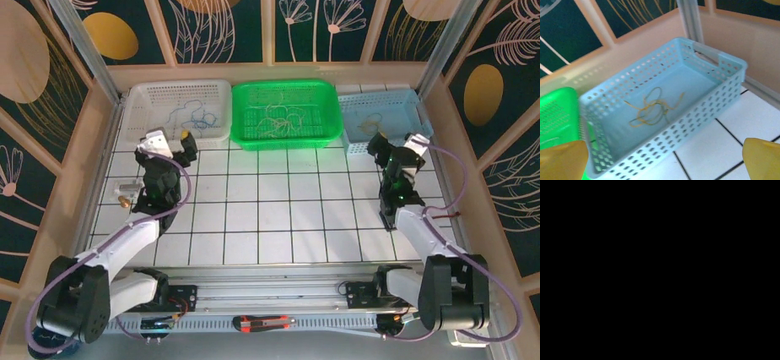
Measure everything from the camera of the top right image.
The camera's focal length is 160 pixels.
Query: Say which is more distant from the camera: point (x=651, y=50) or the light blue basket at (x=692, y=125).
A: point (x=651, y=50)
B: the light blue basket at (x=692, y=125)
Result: A
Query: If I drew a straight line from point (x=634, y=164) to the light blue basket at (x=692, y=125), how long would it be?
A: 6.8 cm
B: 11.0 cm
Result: B
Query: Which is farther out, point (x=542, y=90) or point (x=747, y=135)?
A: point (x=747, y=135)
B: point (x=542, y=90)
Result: B
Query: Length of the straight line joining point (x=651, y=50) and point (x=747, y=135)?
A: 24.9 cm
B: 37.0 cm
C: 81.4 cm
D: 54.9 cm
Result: B
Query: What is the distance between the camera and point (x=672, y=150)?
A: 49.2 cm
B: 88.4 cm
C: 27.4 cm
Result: C
